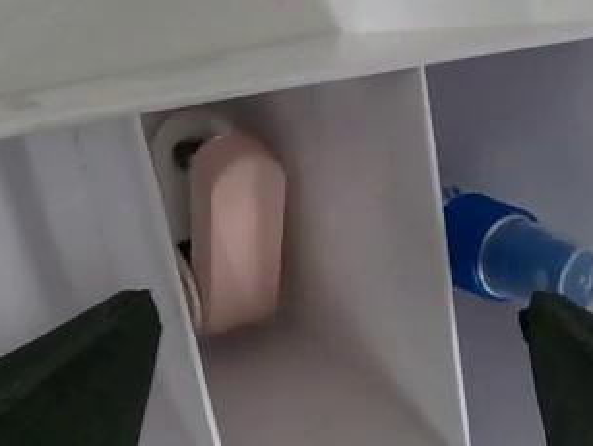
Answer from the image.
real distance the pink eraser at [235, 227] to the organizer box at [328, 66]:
3.2 inches
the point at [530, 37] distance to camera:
5.6 inches
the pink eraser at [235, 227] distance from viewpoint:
8.6 inches
